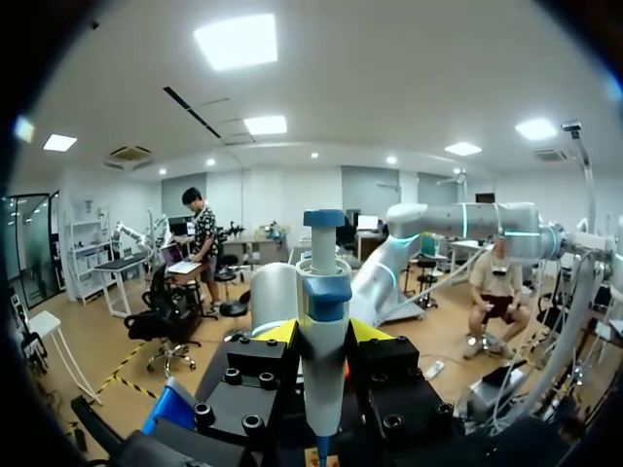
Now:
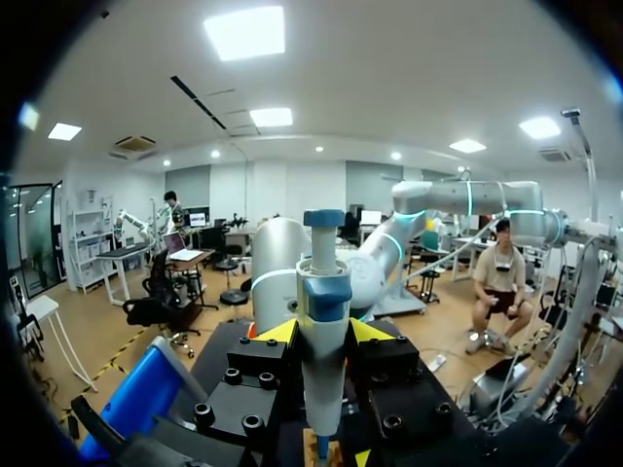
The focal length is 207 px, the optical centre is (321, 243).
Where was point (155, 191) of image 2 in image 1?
[151, 199]
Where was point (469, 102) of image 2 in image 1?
[464, 106]
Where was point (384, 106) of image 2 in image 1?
[379, 112]
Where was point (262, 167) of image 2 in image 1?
[258, 174]
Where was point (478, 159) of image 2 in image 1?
[474, 161]
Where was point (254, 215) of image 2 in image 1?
[251, 223]
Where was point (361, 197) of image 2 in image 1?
[357, 201]
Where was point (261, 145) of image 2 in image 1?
[256, 152]
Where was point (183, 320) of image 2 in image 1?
[184, 332]
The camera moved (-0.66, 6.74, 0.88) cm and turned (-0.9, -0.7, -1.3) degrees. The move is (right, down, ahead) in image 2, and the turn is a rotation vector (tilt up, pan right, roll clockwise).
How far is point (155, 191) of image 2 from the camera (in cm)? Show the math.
Match in image 1: (151, 199)
Lens distortion: too large to triangulate
Depth ≈ 445.7 cm
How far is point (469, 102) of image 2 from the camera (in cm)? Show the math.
Match in image 1: (464, 106)
Lens distortion: too large to triangulate
Depth ≈ 158.7 cm
